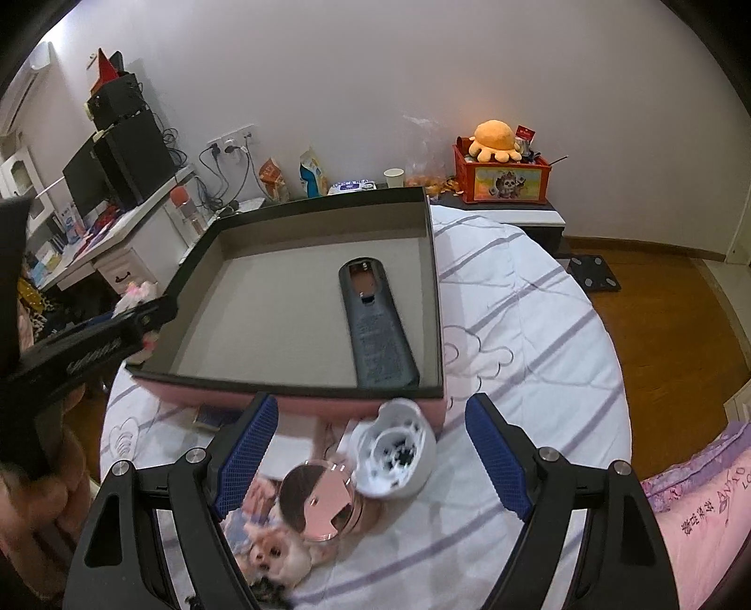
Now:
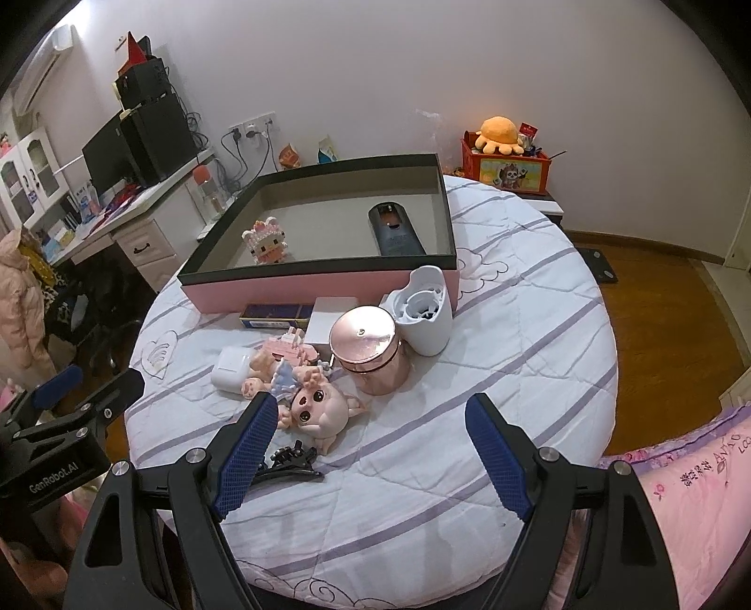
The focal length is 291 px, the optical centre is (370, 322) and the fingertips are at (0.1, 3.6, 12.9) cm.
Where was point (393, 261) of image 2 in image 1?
[359, 392]
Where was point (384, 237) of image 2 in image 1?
[355, 317]
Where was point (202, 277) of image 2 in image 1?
[149, 375]
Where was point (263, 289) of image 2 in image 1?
[213, 397]
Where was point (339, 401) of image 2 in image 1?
[299, 557]
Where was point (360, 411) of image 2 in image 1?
[324, 558]
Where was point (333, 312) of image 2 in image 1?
[292, 437]
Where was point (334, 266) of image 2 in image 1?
[292, 391]
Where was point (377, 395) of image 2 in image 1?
[344, 537]
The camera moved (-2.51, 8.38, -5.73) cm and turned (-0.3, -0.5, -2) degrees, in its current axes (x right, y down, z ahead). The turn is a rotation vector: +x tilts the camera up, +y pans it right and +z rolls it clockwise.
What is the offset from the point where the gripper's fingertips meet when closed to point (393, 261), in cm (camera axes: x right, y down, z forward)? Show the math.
Same point in image 1: (359, 392)
Lens distortion: small
With the camera's turn undone = (359, 392) rotated by (0.3, 0.5, 2) degrees = (359, 390)
Disparity in y = 390 − 261 = 129 px
Pixels from centre = 390 − 322 = 68 px
Depth = (focal length × move down − pixels from centre × move ahead) / disparity = (291 × 8.38 − 68 × (-5.73)) / 129 = (2438.58 − (-389.64)) / 129 = 2828.22 / 129 = 21.9 cm
Right of the camera = (x − centre x) × depth / focal length = (393 − 370) × 21.9 / 291 = 1.7 cm
Down from the camera = (y − centre y) × depth / focal length = (261 − 322) × 21.9 / 291 = -4.6 cm
Offset = (right, down, depth) − fingertips = (1.7, -4.6, 21.9) − (0.1, 3.6, 12.9) = (1.6, -8.2, 9.0) cm
Between the fingers? no
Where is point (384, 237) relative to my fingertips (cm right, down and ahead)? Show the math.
Same point in image 1: (355, 317)
Lens distortion: small
With the camera's turn undone = (355, 317) rotated by (0.3, 0.5, 2) degrees = (358, 315)
Disparity in y = 315 − 237 = 78 px
Pixels from centre = 315 − 322 = -7 px
Depth = (focal length × move down − pixels from centre × move ahead) / disparity = (291 × 8.38 − (-7) × (-5.73)) / 78 = (2438.58 − 40.11) / 78 = 2398.47 / 78 = 30.7 cm
Right of the camera ≈ 1.5 cm
Down from the camera ≈ -9.2 cm
Offset = (right, down, depth) − fingertips = (1.5, -9.2, 30.7) − (0.1, 3.6, 12.9) = (1.4, -12.8, 17.8) cm
Between the fingers? no
